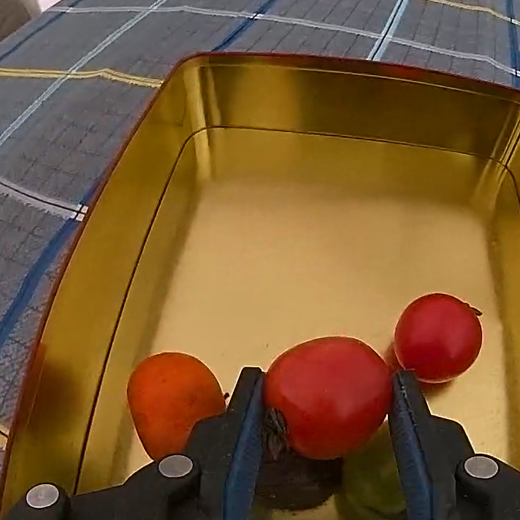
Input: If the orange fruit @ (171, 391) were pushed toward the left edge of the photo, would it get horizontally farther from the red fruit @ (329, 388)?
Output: Yes
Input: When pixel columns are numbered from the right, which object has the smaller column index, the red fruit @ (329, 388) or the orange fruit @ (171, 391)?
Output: The red fruit
